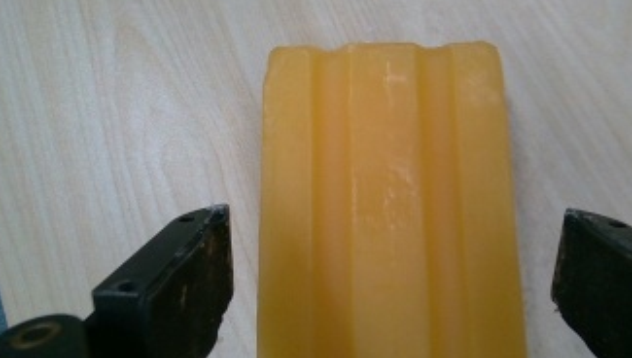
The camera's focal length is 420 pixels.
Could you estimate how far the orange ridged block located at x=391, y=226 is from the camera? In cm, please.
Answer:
Depth: 11.3 cm.
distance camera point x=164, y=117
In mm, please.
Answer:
The depth is 162 mm.
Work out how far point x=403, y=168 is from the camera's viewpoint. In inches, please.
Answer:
4.6 in, roughly.
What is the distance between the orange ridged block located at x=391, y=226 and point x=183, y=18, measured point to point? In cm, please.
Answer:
About 11.8 cm apart.
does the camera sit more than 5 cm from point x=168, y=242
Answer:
Yep
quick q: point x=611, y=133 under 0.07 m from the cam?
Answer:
Nope
